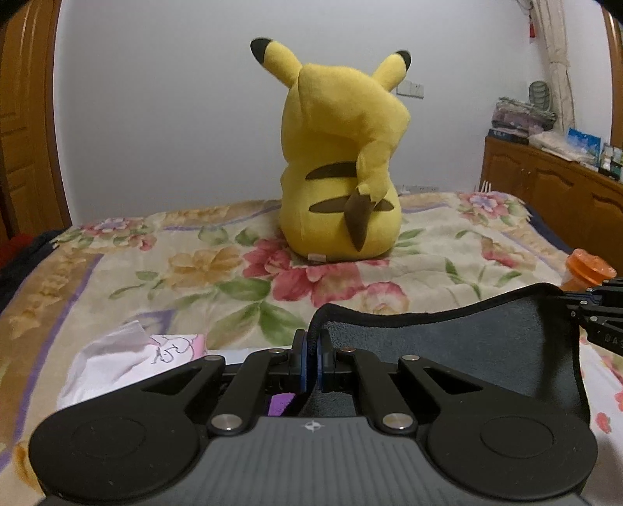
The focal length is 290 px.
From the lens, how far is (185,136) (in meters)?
1.226

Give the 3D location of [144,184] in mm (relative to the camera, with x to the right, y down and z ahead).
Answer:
(-904, -451, 1295)

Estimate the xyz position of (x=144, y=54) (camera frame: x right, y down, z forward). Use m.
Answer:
(-0.839, -1.062, 0.936)

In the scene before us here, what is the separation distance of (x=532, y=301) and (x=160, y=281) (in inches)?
20.75

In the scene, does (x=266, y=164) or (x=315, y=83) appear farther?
(x=266, y=164)

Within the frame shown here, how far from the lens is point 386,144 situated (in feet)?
1.365

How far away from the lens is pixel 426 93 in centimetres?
132.1

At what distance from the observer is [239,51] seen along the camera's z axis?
3.483 feet

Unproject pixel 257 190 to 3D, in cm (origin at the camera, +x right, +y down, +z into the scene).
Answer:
(-29.8, -41.0, 144.7)

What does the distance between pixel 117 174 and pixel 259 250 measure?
4.104ft

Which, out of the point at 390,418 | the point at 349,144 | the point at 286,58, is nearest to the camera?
the point at 390,418

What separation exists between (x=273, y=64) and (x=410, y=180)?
50.55 inches

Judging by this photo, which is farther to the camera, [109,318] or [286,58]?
[286,58]

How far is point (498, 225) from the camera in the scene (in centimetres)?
72.4

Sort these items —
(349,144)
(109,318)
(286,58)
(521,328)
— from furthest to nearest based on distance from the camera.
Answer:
(286,58) → (349,144) → (109,318) → (521,328)

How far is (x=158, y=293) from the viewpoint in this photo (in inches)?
16.79

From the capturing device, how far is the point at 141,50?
92.0cm

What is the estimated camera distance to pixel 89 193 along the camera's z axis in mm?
1222

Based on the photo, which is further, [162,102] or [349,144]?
[162,102]

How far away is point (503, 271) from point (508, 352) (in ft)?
1.326

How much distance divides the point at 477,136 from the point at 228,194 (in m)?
1.549

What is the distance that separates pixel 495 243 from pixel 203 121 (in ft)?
4.361

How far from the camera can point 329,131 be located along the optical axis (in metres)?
0.423
